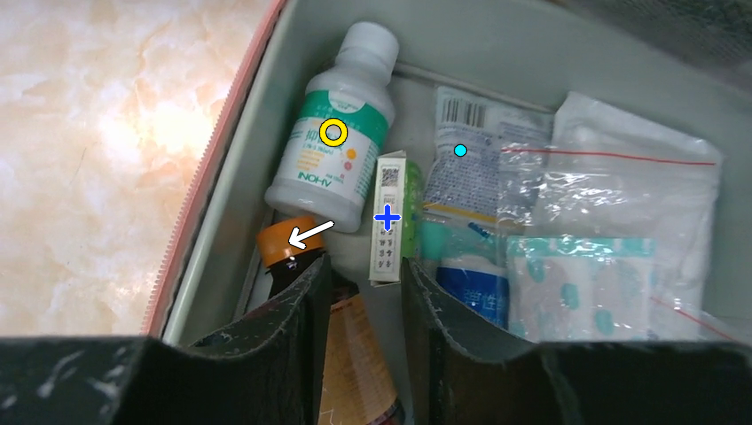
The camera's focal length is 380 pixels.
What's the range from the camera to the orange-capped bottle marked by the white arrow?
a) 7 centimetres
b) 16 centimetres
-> b) 16 centimetres
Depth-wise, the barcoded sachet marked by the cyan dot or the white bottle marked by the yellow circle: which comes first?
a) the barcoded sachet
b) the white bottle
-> b) the white bottle
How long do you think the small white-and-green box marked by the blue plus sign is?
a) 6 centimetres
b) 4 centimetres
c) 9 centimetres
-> a) 6 centimetres
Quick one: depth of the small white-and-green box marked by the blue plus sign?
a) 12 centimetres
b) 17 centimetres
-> b) 17 centimetres
